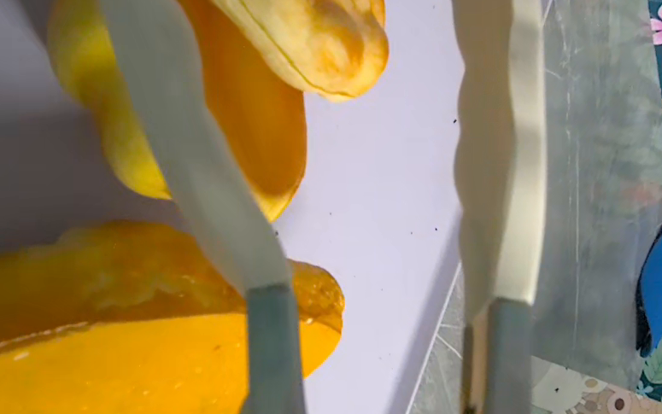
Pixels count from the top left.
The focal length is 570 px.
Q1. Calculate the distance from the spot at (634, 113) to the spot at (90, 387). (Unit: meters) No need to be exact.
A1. 0.58 metres.

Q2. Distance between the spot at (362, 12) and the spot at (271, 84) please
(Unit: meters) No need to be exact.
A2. 0.03 metres.

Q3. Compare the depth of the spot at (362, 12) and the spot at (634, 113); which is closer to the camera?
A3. The spot at (362, 12).

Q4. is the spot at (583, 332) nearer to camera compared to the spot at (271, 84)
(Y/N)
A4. N.

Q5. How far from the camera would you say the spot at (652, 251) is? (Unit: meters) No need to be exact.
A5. 0.72 metres.

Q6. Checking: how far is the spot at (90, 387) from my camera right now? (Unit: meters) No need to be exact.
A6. 0.15 metres.

